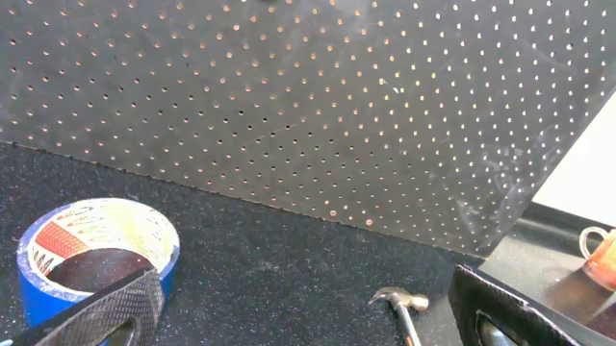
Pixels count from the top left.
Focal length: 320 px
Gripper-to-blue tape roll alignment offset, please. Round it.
Move 0.14 metres to the left and 0.07 metres down.
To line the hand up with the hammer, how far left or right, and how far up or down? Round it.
Roughly 0.09 metres to the right and 0.18 metres down.
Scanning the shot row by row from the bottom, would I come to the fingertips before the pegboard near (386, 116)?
Yes.
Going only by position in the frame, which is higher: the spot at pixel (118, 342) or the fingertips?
The fingertips are higher in the frame.
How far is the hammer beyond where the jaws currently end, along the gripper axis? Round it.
I'd say 0.14 metres.
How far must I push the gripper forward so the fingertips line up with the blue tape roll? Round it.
0.04 metres.
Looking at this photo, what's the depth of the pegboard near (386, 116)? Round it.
The camera is 0.34 metres from the pegboard.
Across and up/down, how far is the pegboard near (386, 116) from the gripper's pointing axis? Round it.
The sideways and vertical offset from the gripper's axis to the pegboard near (386, 116) is 0.08 metres to the right and 0.03 metres down.
